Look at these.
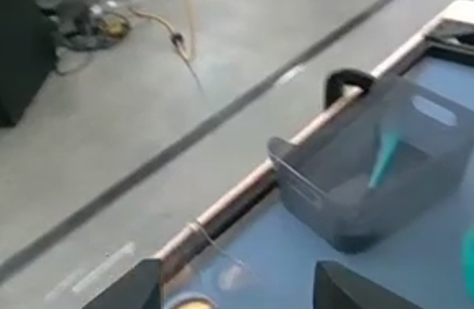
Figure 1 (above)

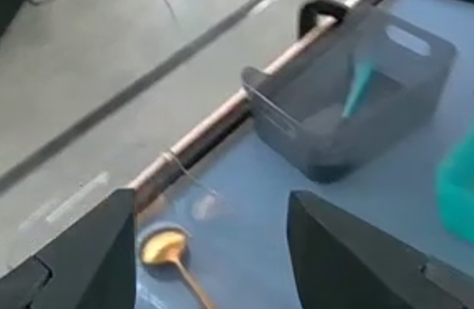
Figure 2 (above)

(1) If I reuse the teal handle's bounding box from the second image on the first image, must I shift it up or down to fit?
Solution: Down.
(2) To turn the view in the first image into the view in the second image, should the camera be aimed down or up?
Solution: Down.
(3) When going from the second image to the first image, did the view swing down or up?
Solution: Up.
